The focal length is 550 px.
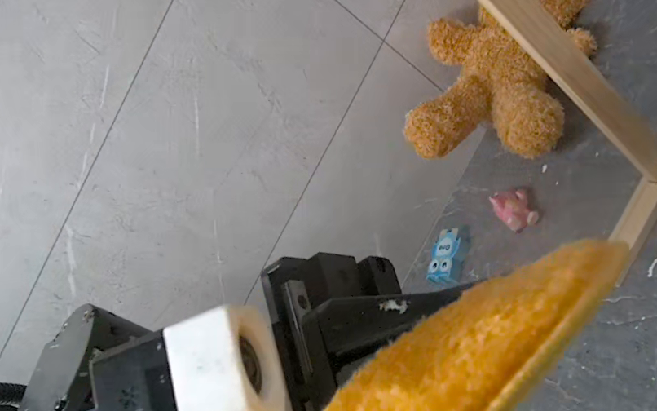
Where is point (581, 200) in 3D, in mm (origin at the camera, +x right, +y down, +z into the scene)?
(281, -5, 582)

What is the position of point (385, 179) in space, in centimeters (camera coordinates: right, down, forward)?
(8.9, -3.3, 82.0)

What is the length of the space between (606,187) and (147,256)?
1.849ft

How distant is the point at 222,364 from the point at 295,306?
7.4 cm

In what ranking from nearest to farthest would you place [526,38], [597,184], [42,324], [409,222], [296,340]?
[296,340] < [526,38] < [597,184] < [42,324] < [409,222]

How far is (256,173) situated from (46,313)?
1.004 ft

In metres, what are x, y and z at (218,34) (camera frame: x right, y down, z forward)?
(-0.130, -0.190, 0.712)

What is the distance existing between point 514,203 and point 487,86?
0.148 meters

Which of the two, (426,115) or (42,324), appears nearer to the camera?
(426,115)

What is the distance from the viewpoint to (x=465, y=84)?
0.691 m

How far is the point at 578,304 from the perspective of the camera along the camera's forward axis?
12.0 cm

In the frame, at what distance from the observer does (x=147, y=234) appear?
733 mm

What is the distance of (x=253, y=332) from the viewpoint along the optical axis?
0.162m

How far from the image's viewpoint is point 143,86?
698 millimetres

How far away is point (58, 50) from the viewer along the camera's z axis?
0.664 metres

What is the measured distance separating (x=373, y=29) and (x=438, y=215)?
0.274 meters

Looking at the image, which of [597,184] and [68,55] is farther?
[68,55]

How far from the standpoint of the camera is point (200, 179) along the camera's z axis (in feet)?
2.425

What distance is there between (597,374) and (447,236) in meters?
0.292

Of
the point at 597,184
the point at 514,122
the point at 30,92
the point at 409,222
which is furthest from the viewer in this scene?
the point at 409,222

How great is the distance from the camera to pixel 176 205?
0.737 meters

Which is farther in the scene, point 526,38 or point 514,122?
point 514,122

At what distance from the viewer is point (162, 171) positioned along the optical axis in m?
0.723
